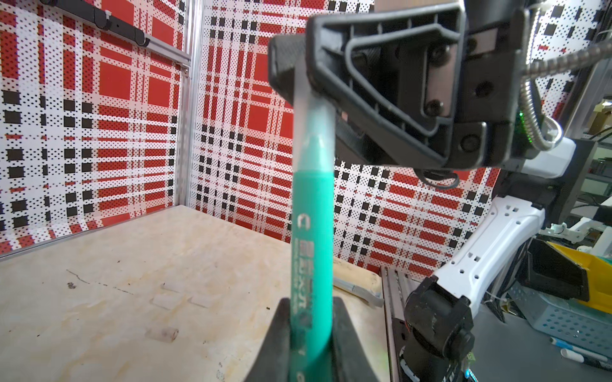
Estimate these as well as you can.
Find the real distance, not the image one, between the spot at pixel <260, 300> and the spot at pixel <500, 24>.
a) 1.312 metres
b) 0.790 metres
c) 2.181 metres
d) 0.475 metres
d
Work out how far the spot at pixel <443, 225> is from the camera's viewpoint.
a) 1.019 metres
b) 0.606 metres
b
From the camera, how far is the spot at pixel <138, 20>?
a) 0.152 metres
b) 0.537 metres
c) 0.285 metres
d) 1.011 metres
b
